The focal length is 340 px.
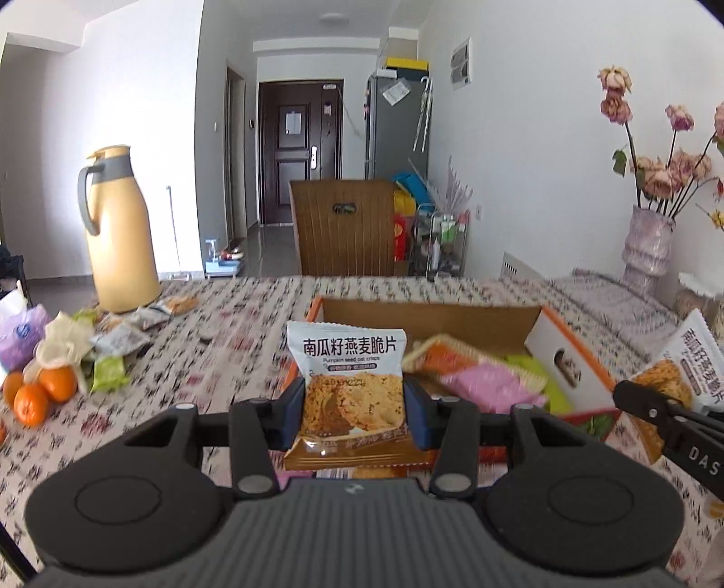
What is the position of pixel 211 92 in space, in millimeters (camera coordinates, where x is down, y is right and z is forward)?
(-1865, -1274, 2380)

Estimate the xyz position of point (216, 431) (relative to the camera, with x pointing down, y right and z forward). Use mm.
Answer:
(39, -43, 92)

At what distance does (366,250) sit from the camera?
123.3 cm

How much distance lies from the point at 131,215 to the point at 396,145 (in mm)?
2689

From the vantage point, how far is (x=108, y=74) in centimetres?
177.7

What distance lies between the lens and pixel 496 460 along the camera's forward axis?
25.8 centimetres

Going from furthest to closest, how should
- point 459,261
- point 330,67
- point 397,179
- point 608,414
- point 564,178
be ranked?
point 330,67, point 397,179, point 459,261, point 564,178, point 608,414

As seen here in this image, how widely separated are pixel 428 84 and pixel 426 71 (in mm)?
163

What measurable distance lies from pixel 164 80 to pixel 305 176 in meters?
2.579

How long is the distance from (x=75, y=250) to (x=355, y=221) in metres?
2.953

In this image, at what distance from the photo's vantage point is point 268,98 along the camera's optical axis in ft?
12.686

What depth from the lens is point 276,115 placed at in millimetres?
3987

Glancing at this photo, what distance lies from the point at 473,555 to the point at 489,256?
1879mm

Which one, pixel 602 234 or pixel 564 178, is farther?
pixel 564 178

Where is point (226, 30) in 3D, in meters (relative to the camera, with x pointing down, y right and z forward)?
(-2.669, -1.262, 2.328)

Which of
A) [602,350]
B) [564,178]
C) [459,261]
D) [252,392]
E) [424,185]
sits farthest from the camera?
[424,185]

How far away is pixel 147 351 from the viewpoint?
16.49 inches

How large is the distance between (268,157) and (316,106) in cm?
95.6

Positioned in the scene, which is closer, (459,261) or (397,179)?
(459,261)

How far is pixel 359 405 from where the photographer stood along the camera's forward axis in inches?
5.20

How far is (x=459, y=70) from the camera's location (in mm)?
1827

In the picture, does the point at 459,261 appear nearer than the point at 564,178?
No

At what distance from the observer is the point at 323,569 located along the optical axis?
3.8 centimetres
